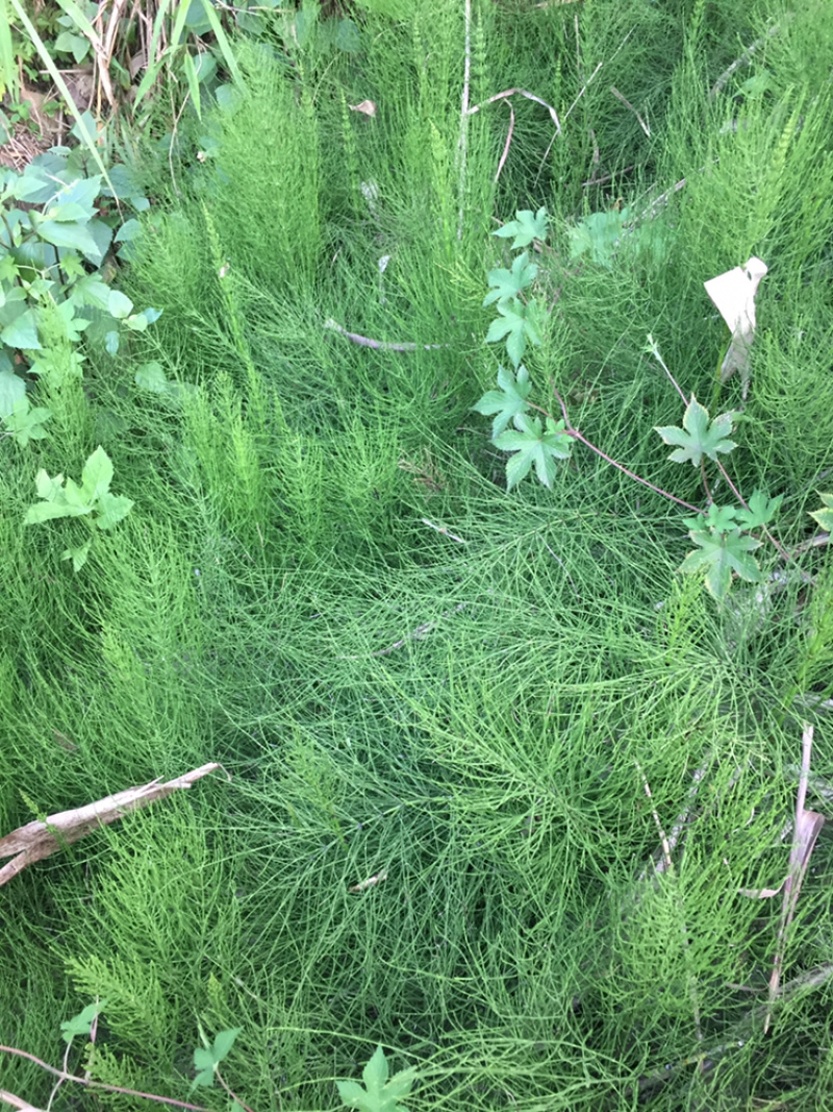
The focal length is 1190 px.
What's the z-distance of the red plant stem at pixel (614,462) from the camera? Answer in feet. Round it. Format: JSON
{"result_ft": 4}
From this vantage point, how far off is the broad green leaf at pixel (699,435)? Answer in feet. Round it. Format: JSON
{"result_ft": 4}
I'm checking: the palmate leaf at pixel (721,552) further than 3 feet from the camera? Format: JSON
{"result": true}
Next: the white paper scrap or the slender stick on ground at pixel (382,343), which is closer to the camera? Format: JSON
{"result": "white paper scrap"}
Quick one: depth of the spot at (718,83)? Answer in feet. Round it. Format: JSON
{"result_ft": 5}
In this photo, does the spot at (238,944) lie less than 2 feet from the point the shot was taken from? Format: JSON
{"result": false}
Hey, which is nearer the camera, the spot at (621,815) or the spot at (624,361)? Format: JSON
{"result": "spot at (621,815)"}
